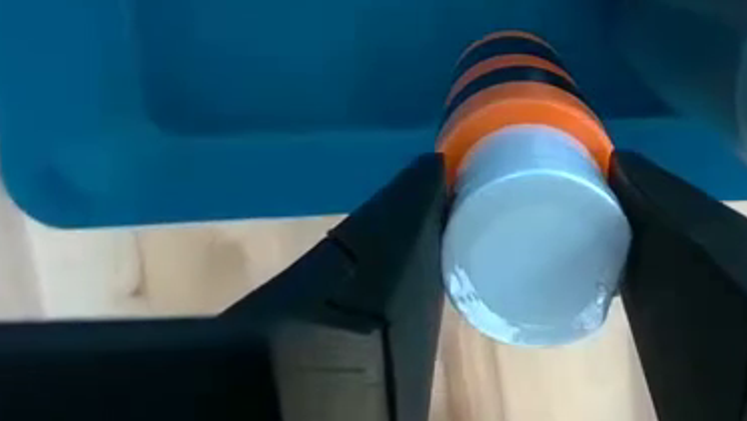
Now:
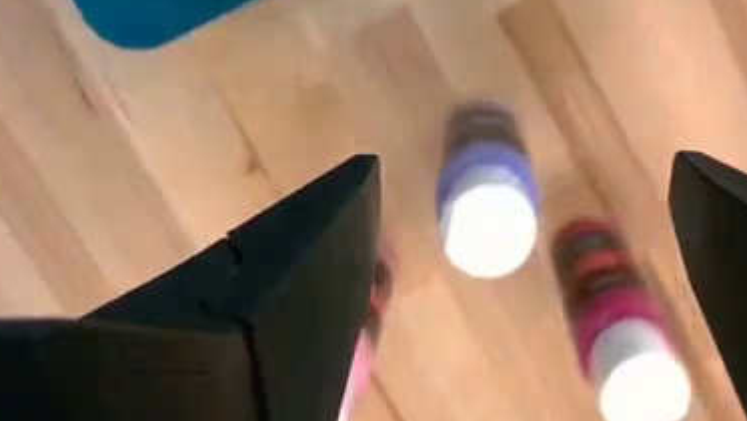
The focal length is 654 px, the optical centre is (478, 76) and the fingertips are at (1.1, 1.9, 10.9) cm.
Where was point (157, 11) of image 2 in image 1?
[97, 173]
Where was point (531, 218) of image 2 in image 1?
out of view
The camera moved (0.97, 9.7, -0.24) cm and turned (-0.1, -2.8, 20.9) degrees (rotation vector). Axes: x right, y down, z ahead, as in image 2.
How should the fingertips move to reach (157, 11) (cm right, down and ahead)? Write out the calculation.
In image 1: (97, 173)
Lens distortion: small
With the camera's turn undone = (97, 173) rotated by (0.1, 2.8, -20.9) degrees = (195, 290)
Disparity in y = 290 - 11 = 279 px
Pixels from centre = 290 - 76 = 214 px
Depth = (focal length × move down - pixels from centre × move ahead) / disparity = (654 × 9.7 - 214 × (-0.24)) / 279 = (6343.8 - (-51.36)) / 279 = 6395.16 / 279 = 22.9 cm
Right of the camera = (x - centre x) × depth / focal length = (157 - 478) × 22.9 / 654 = -11.2 cm
Down from the camera = (y - centre y) × depth / focal length = (11 - 76) × 22.9 / 654 = -2.3 cm
From the fingertips = (right, down, depth) - fingertips = (-11.2, -2.3, 22.9) - (1.1, 1.9, 10.9) = (-12.3, -4.2, 12.0) cm
Is that point where the fingertips would close? no
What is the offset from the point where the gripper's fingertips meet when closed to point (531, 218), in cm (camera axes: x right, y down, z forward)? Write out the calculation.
In image 1: out of view, so can't triangulate
Depth by eye ≈ 18.3 cm
Right of the camera = (x - centre x) × depth / focal length = (531 - 478) × 18.3 / 654 = 1.5 cm
Down from the camera = (y - centre y) × depth / focal length = (218 - 76) × 18.3 / 654 = 4.0 cm
From the fingertips = (right, down, depth) - fingertips = (1.5, 4.0, 18.3) - (1.1, 1.9, 10.9) = (0.4, 2.1, 7.4) cm
Is that point where the fingertips would close? no
